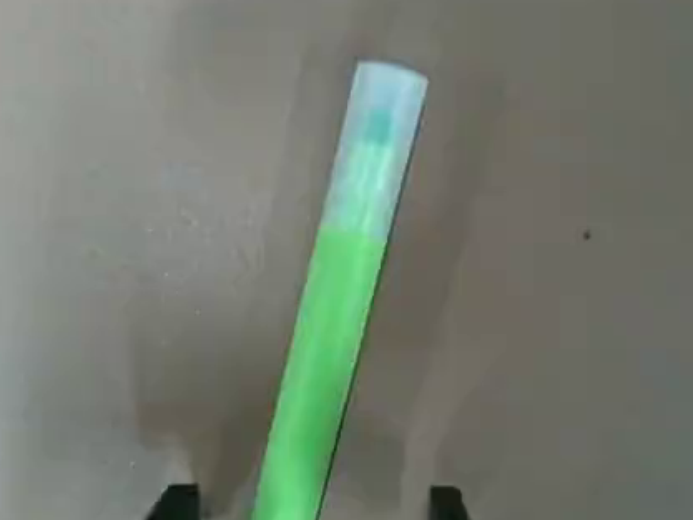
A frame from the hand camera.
<question>What distance separates the point at (118, 323) from the camera, in centimeters? Leave out the unit.</question>
<answer>14.7</answer>
<question>What's the distance to the point at (20, 176) from the camera position, in centimeters? Leave out the unit.</question>
<answer>14.1</answer>
<question>If I'm looking through this camera, how far away is the point at (147, 130), in centimeters? Leave out the unit.</question>
<answer>14.0</answer>
<question>How far from the camera would you say the point at (565, 341) is, in centimeters? Leave out the unit.</question>
<answer>14.9</answer>
